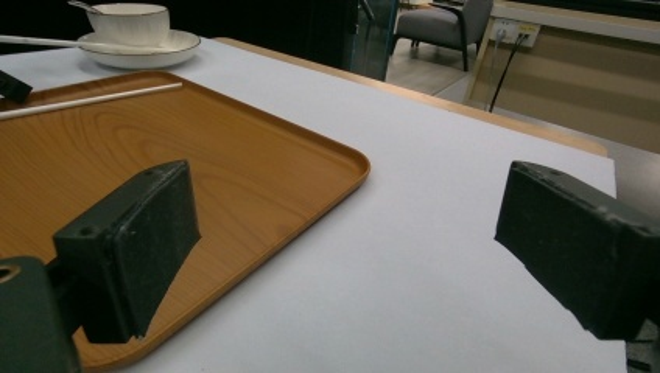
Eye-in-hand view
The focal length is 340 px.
**How far is the point at (184, 292) located from the point at (75, 289), in centimetres?**
15.1 cm

**Report the depth value at the point at (184, 292). Use centimetres.**
19.9 cm

**How much distance separates the camera from the point at (274, 338), in centimetres?**
18.3 cm

**Distance, the point at (97, 128) to the point at (402, 213), in centimetres?**
32.3 cm

**Could you estimate how far the point at (97, 128) is from the camera, in centimetres?**
35.2 cm

**Is the camera more than 9 cm away from the point at (525, 319)? (yes/no)**
yes

**For the point at (584, 84) and the point at (402, 213), how much farther from the camera is the first, in centimetres?**
99.2 cm

